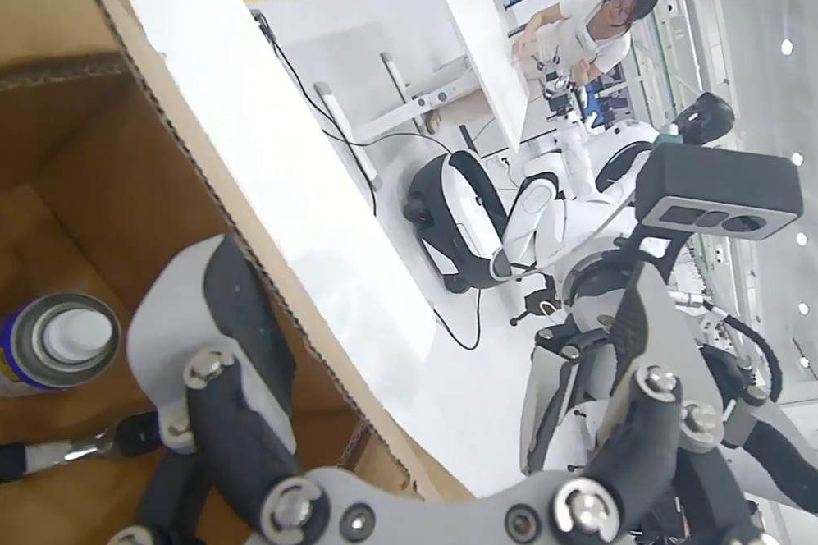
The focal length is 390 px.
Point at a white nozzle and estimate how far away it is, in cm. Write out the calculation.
Location: (79, 335)
Edge pixels: (77, 309), (77, 363)
Size in pixels = 363 − 309 = 54 px
Real size ≈ 2.3 cm
Distance = focal length × real size ÷ size in pixels = 390 × 2.3 ÷ 54 = 16.6 cm
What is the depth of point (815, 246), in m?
5.888
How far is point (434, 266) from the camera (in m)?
2.050
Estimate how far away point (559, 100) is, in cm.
130.8
